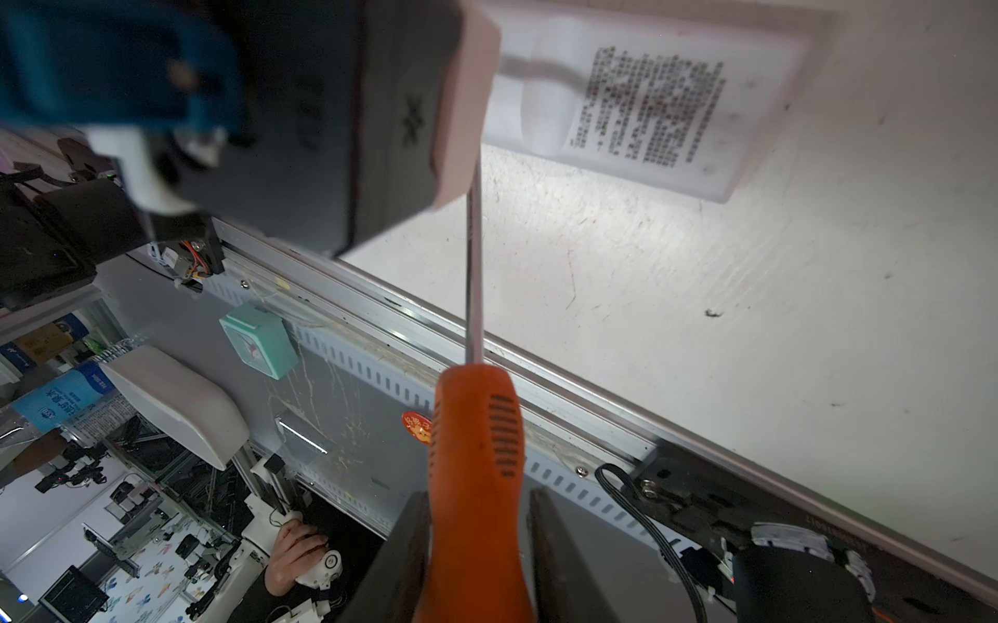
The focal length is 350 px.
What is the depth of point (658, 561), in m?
0.301
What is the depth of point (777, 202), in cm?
13.6
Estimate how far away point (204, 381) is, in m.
0.568
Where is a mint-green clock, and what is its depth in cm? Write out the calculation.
Pixel: (259, 340)
Endpoints: (241, 305), (283, 376)
Span in pixels = √((283 - 241)² + (376 - 305)²) = 82 px
True span ≈ 8.0 cm
Depth = focal length × true span / span in pixels = 350 × 8.0 / 82 = 34.1 cm
